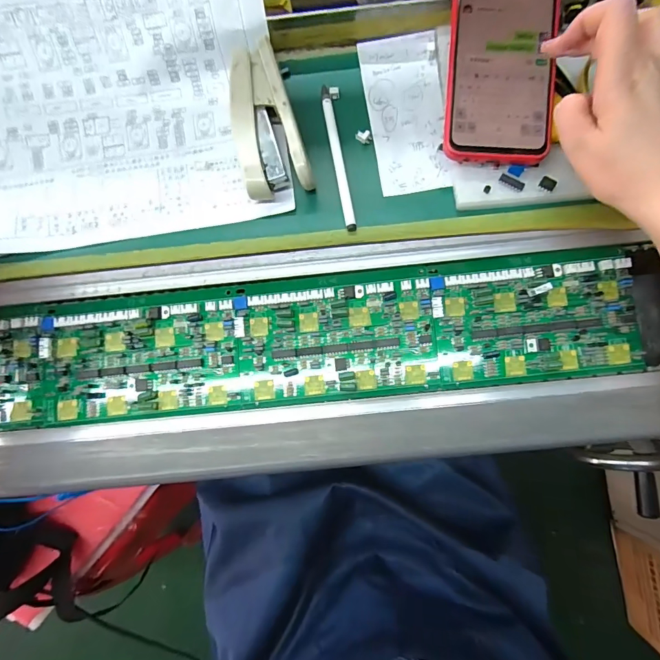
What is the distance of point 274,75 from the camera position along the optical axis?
30.3cm

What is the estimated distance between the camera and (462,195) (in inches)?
11.73

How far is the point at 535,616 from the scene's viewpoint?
14.54 inches

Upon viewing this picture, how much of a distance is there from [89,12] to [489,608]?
0.622 meters

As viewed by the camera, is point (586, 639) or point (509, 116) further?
point (586, 639)

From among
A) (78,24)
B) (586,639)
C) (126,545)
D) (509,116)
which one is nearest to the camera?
(509,116)

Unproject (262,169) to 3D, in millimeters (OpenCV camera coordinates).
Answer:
(-49, -120, 301)

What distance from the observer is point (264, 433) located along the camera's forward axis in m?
0.290

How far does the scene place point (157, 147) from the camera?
1.108 ft

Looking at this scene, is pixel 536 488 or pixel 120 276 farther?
pixel 536 488

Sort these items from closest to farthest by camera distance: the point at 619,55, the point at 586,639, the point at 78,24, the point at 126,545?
the point at 619,55 → the point at 78,24 → the point at 126,545 → the point at 586,639

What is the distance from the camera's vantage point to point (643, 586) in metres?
0.816

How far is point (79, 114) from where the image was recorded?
0.341 m

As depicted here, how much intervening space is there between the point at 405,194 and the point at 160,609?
1.187 m

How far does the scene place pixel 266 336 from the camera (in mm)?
315

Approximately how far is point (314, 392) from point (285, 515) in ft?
0.551

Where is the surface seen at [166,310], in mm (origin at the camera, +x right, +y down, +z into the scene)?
(-129, -16, 322)

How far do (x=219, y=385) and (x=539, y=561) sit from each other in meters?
1.079

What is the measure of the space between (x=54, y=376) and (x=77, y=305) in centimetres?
6.0

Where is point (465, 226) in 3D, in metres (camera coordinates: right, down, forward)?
(0.105, -0.079, 0.297)

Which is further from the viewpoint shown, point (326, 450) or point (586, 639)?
point (586, 639)

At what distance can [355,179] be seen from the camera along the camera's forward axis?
31.5cm

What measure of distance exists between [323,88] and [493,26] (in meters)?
0.135
